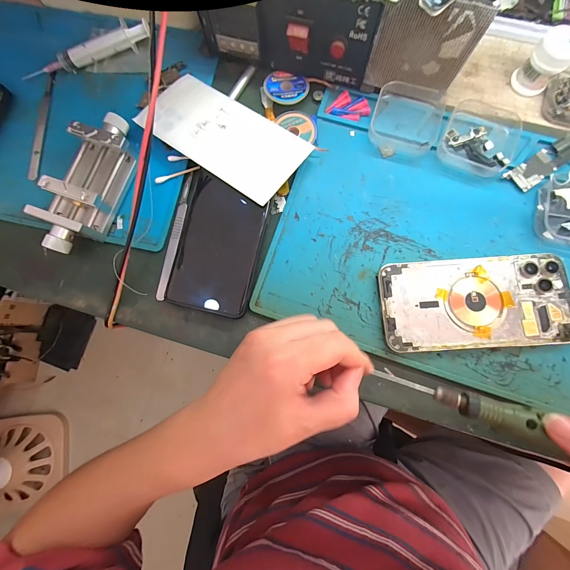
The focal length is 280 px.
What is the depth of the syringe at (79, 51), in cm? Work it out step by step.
Opposite edges: (23, 76), (150, 31)
Actual span: about 14.3 cm
Span in the image = sqrt((150 - 23)^2 + (76 - 31)^2) = 135 px
Depth = focal length * actual span / span in the image = 280 * 14.3 / 135 = 29.7 cm
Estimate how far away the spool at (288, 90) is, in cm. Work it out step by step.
Opposite edges: (262, 87), (309, 87)
Actual span: about 4.8 cm
Span in the image = 309 - 262 = 47 px
Depth = focal length * actual span / span in the image = 280 * 4.8 / 47 = 28.6 cm
